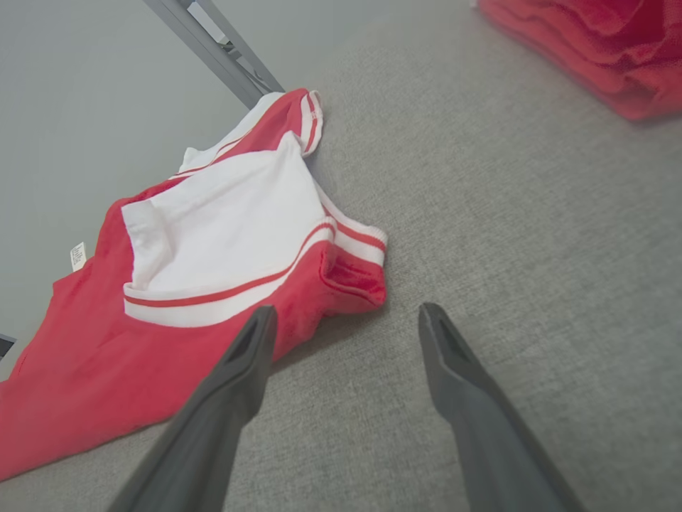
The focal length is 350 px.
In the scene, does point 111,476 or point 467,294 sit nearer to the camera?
point 467,294

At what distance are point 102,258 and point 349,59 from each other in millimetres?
290

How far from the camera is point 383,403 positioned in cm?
11.3

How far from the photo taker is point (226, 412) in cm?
7.0

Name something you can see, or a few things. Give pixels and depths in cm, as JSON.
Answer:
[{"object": "garment", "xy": [103, 355], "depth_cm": 23.1}]

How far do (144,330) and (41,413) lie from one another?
0.417ft

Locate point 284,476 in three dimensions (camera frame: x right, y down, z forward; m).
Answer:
(-0.021, 0.080, 0.121)

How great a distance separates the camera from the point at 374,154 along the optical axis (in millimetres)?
183

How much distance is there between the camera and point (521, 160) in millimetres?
130

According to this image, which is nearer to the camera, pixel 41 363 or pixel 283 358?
pixel 283 358

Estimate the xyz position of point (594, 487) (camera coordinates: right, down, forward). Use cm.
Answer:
(6.0, 5.5, 7.6)

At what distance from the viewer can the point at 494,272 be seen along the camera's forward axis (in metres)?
0.114

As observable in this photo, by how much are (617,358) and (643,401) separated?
1.1 centimetres

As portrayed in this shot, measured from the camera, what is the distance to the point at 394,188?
0.526ft

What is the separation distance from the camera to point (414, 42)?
22.3cm

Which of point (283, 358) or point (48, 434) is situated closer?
point (283, 358)

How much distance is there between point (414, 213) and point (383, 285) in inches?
1.34

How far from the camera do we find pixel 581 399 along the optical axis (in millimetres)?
86
